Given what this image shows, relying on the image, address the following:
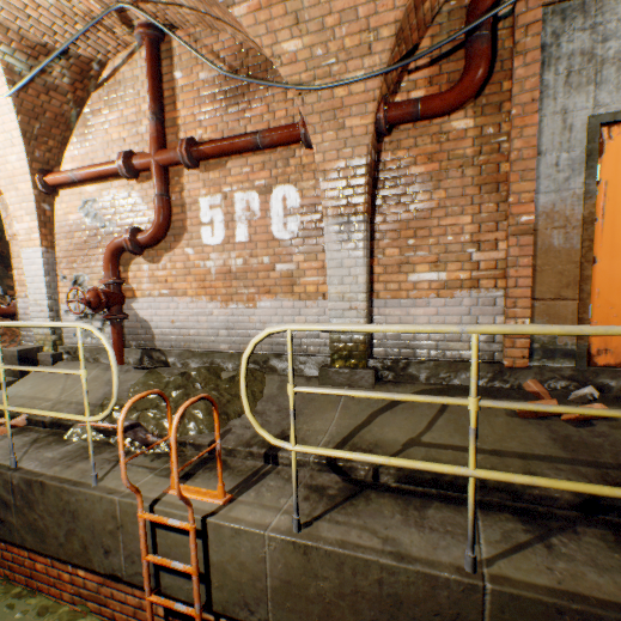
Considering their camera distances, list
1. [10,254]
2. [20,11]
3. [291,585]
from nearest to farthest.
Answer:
1. [291,585]
2. [20,11]
3. [10,254]

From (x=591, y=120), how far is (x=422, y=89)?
1512mm

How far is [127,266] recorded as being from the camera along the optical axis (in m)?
5.49

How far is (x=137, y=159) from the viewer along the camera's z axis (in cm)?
504

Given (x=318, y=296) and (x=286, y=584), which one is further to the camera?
(x=318, y=296)

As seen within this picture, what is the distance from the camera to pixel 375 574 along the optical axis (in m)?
2.12

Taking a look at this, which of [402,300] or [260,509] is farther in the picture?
[402,300]

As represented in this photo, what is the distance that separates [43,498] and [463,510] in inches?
131

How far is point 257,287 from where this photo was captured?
4.81 metres

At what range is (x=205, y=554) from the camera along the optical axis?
2.52 metres

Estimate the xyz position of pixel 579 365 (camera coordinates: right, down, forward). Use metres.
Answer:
(2.48, 0.52, 3.63)

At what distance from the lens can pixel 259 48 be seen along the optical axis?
4.37m

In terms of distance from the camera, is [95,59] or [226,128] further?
[95,59]

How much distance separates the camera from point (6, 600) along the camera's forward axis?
137 inches

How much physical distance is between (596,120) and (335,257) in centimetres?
253

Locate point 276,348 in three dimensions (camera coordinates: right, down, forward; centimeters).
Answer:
(-43, 49, 478)

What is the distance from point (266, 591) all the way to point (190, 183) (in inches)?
179

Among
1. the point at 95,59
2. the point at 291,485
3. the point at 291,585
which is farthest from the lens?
the point at 95,59

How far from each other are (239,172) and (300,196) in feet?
2.88

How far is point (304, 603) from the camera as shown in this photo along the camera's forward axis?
2285mm

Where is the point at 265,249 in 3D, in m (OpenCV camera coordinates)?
(-0.57, -0.74, 4.74)

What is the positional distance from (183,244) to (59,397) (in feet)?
8.63

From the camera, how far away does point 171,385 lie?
15.4ft
